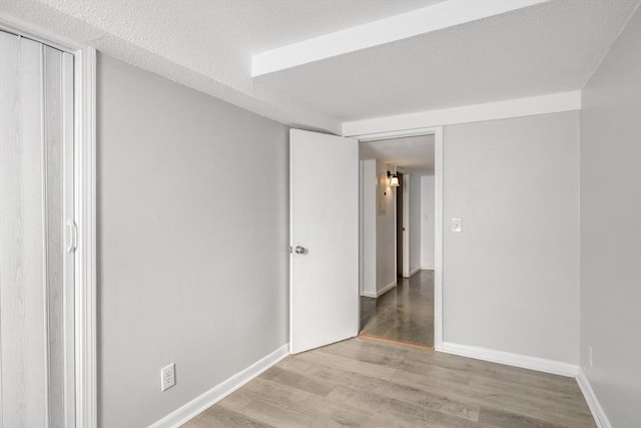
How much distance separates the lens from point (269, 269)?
9.34 feet

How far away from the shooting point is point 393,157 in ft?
16.8

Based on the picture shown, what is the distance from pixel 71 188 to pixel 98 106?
408 millimetres

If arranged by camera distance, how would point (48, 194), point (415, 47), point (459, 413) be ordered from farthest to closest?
point (459, 413)
point (415, 47)
point (48, 194)

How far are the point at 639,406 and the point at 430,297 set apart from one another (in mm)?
3680

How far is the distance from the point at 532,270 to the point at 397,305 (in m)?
2.15

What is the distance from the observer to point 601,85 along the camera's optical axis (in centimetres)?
203

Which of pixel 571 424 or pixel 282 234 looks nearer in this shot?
pixel 571 424

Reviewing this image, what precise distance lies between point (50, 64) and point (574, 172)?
3307 millimetres

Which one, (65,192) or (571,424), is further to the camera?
(571,424)

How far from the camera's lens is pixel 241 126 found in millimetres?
2521

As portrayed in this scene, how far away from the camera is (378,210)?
206 inches

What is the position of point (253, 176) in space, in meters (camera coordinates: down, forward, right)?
(-0.29, 2.66, -0.52)

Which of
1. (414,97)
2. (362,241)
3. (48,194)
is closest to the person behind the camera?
(48,194)

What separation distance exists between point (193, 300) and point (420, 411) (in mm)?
1595

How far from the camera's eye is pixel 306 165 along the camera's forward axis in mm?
3076

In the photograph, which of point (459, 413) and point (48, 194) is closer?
point (48, 194)

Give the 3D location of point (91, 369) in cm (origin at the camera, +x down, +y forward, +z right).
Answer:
(72, 158, -106)

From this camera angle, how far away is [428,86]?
245cm

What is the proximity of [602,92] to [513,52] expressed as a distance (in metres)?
0.63

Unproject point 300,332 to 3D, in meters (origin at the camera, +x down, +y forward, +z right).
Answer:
(1.06, 3.07, -0.17)

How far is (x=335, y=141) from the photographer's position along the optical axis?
327cm

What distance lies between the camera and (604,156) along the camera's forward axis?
1.97 m
